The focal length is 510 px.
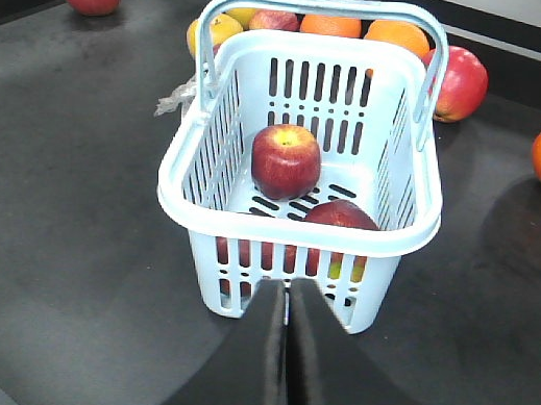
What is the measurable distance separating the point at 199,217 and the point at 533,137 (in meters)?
0.519

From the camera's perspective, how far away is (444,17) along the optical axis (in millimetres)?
797

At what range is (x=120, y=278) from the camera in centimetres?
46.8

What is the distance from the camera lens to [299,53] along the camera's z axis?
50.7cm

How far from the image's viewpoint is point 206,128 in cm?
40.6

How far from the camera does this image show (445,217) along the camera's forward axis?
55.3cm

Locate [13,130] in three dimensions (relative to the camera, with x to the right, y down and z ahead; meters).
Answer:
(-0.299, -0.084, 0.614)

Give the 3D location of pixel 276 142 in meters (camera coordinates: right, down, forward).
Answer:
(0.006, -0.059, 0.499)

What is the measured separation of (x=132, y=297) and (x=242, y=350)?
1.279 ft

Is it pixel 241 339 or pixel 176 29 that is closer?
pixel 241 339

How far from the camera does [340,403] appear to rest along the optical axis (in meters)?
0.070

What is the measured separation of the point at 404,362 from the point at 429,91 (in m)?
0.217

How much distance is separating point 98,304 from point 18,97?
356 millimetres

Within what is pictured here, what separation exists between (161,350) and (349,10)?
29.2 cm

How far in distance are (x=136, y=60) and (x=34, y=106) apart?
16.8 cm

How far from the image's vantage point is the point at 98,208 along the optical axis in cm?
53.0

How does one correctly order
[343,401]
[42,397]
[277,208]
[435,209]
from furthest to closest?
[277,208], [42,397], [435,209], [343,401]

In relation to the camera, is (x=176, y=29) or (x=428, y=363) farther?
(x=176, y=29)

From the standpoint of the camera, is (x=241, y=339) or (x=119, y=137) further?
(x=119, y=137)

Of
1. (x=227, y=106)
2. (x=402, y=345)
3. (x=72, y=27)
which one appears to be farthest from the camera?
(x=72, y=27)

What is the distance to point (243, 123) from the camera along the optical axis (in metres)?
0.535

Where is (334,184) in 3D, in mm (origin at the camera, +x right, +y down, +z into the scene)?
(69, -19, 560)

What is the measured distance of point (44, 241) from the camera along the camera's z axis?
0.494 m
